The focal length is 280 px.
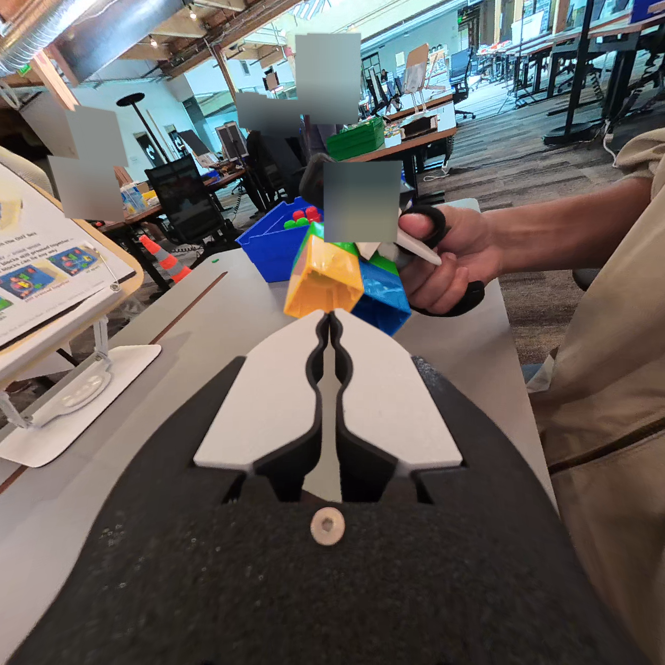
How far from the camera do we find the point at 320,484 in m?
0.23

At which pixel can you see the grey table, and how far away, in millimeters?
[223,324], 510 millimeters

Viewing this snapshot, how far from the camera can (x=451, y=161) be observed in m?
3.43

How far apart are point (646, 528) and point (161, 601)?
0.29 metres

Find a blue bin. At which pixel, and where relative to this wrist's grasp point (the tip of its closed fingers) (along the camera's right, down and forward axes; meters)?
(266, 248), offset (-0.120, -0.144, 0.368)

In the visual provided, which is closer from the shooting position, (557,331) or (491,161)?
(557,331)

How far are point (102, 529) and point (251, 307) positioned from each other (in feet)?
1.60

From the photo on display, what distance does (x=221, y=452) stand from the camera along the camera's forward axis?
6.5cm

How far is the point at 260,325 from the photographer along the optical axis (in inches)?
18.16

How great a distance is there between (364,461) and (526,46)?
21.129 ft

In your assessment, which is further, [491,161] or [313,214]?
[491,161]

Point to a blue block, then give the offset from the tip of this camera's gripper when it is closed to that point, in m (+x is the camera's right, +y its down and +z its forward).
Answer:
(383, 300), offset (0.028, -0.007, 0.005)

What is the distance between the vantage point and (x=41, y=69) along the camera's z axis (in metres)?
3.98

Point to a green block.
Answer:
(316,230)

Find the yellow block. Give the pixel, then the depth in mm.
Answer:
(325, 278), 147 mm

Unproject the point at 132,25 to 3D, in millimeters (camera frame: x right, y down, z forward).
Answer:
(-2557, -3925, 3566)

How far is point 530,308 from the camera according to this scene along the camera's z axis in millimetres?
1275

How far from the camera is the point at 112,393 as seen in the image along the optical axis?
436 mm

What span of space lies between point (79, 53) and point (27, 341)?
6.32m

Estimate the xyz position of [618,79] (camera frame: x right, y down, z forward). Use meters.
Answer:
(2.389, -2.117, 2.331)

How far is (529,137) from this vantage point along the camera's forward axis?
10.618 ft

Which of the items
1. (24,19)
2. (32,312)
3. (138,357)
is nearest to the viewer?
(32,312)
